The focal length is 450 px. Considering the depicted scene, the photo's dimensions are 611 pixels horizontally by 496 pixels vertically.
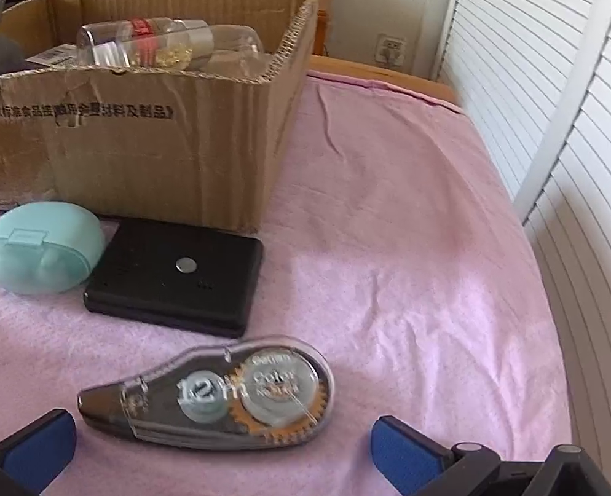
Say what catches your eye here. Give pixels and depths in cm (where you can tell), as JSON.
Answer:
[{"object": "white louvred door", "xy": [610, 136]}, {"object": "clear correction-tape dispenser", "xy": [216, 399]}, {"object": "mint earbud case", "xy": [40, 248], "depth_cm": 16.4}, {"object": "box", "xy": [93, 148], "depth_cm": 17.6}]

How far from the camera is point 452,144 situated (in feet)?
1.045

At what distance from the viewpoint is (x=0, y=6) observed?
234 mm

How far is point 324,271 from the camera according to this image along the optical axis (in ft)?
0.670

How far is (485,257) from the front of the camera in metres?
0.222

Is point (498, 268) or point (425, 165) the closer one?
point (498, 268)

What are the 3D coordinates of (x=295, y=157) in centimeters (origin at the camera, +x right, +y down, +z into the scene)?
(-0.5, -5.5, 27.6)

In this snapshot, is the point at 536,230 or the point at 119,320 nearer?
the point at 119,320

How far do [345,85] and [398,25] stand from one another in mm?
992

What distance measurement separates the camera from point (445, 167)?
0.943 feet

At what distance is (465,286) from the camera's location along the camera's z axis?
0.685 ft

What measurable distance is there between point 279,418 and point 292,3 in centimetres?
33.5

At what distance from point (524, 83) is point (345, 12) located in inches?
26.18

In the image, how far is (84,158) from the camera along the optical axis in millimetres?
180

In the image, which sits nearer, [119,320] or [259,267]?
[119,320]

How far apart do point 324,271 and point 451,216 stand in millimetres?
91

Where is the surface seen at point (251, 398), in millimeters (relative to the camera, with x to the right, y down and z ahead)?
(-17, 49, 143)

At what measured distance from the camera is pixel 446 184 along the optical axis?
27.3 centimetres
